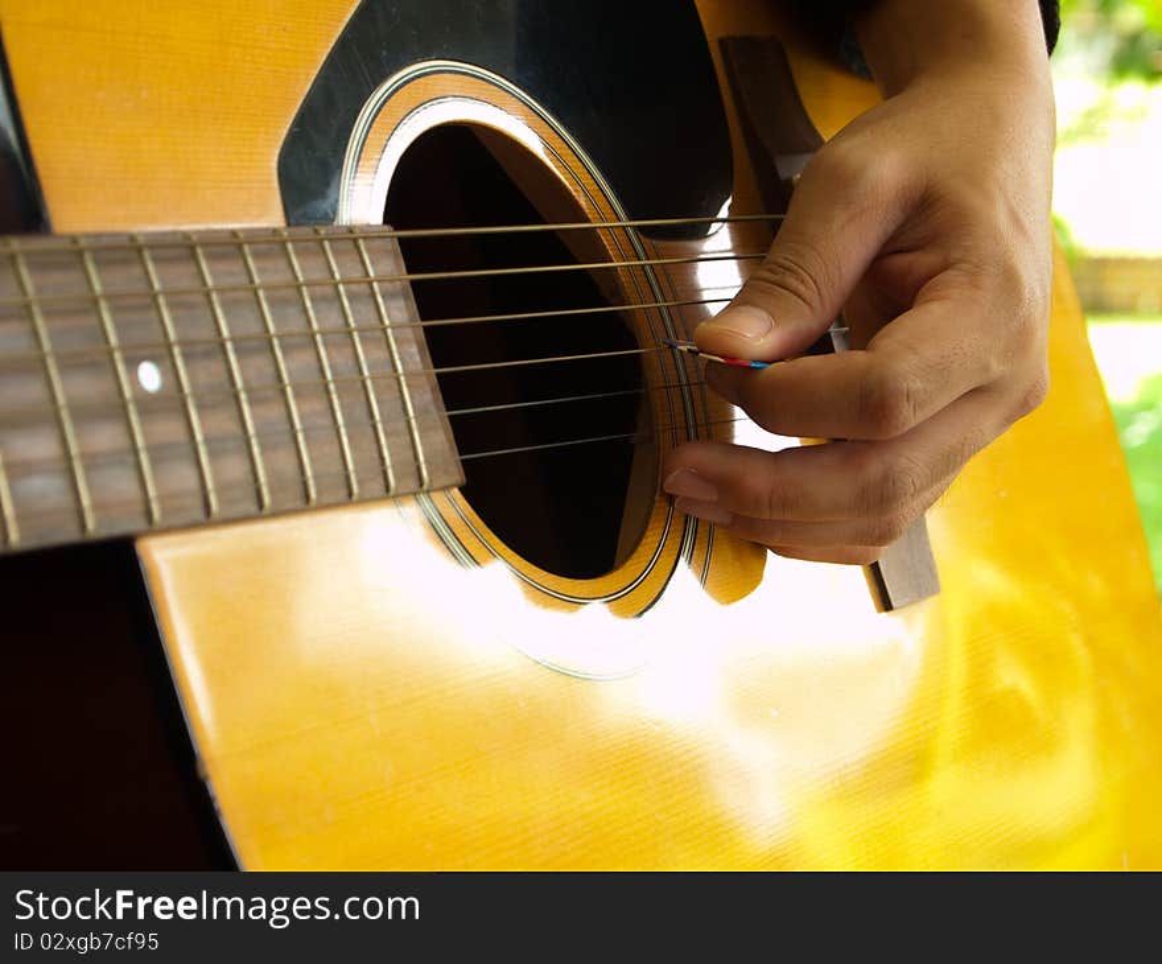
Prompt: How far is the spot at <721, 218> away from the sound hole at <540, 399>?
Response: ~5.8 cm

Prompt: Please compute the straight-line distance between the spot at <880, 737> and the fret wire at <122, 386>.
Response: 18.8 cm

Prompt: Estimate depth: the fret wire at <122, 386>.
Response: Depth: 26.9 cm.

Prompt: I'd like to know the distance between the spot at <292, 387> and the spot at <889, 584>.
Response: Straight line: 15.6 cm.

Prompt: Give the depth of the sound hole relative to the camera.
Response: About 38.3 cm from the camera.

